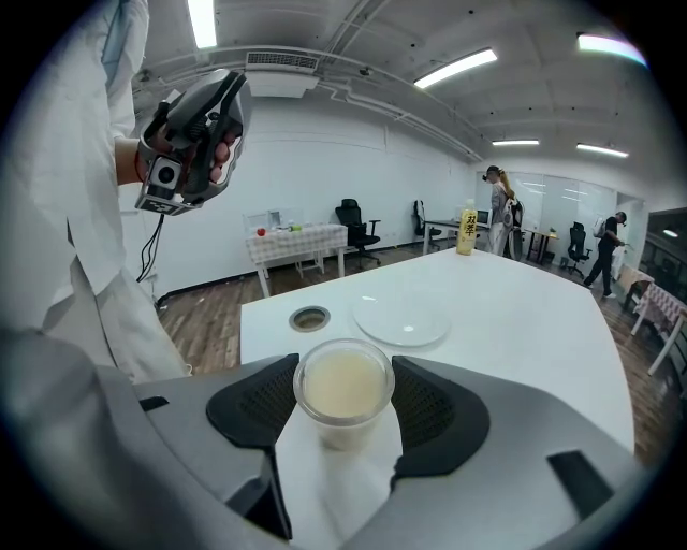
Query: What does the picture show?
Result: A gripper holds a small clear cup of pale contents over a white table with a plate and a yellow bottle, in a large room with several people.
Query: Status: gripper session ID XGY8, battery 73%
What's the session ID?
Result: XGY8
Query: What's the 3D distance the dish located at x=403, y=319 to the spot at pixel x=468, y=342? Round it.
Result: Between the dish located at x=403, y=319 and the spot at pixel x=468, y=342, the distance is 10 cm.
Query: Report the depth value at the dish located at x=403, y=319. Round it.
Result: The distance from the camera to the dish located at x=403, y=319 comes out to 24 cm.
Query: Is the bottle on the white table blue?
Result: No, the bottle on the table is yellow.
